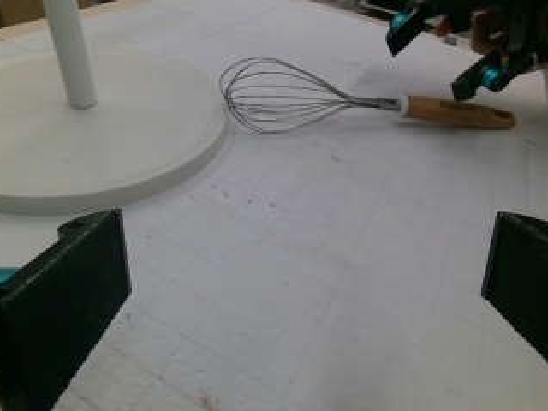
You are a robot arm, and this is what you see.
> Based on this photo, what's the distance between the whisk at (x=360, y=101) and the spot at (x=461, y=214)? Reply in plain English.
The distance separating the whisk at (x=360, y=101) and the spot at (x=461, y=214) is roughly 134 mm.
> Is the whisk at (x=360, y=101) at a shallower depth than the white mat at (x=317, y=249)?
No
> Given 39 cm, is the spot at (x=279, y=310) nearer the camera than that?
Yes
